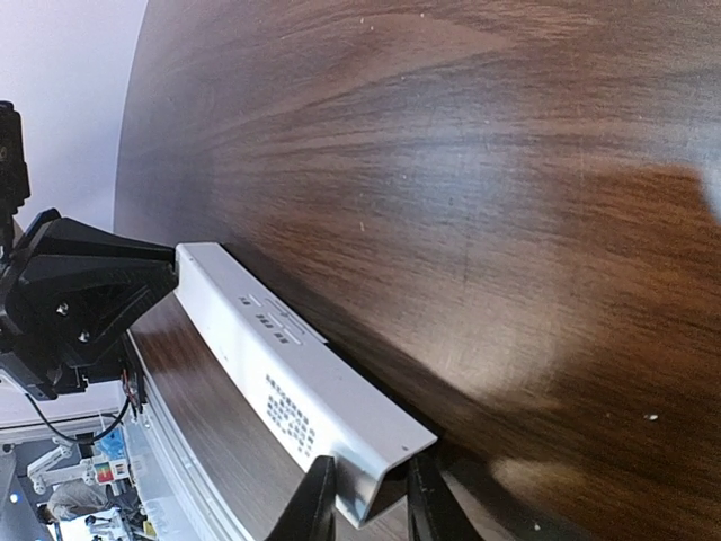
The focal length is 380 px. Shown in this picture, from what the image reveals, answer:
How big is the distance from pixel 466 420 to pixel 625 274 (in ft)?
0.175

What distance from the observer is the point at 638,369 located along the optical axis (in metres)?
0.061

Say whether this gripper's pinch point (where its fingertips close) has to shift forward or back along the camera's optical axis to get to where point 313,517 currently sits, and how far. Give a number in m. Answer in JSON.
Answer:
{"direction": "back", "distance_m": 0.029}

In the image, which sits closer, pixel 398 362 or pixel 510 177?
pixel 510 177

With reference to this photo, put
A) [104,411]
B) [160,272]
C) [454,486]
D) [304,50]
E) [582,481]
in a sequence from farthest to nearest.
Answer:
[104,411] > [160,272] > [304,50] > [454,486] > [582,481]

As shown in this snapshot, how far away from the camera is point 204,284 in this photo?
0.489 ft

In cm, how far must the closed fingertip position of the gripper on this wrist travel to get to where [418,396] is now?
2.5

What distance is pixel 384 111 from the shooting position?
106 mm

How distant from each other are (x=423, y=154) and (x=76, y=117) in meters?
0.652

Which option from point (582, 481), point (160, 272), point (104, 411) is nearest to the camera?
point (582, 481)

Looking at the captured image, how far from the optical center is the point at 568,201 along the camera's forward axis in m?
0.071

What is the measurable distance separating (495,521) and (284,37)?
194mm

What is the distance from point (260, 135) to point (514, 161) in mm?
118

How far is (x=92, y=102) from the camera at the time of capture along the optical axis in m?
0.478

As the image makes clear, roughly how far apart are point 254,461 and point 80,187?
1.875 ft

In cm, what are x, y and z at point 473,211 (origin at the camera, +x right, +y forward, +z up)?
(2.6, 8.8, 1.4)

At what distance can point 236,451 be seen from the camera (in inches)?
7.89

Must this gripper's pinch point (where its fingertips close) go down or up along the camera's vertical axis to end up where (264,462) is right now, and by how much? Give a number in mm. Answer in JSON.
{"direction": "down", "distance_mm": 45}

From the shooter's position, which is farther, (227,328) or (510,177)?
(227,328)

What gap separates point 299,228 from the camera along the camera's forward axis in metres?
0.139

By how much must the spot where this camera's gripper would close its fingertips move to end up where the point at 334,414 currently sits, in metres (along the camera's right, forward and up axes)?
(-0.010, 0.000, 0.017)

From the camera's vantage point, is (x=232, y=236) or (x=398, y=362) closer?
(x=398, y=362)

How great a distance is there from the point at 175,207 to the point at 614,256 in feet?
0.888

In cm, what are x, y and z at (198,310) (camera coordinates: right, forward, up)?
(-7.4, 15.7, -1.9)

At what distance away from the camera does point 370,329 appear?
0.377 feet

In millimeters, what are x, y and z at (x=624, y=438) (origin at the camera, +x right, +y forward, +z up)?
(54, 62, -36)

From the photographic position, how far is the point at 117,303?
0.170 m
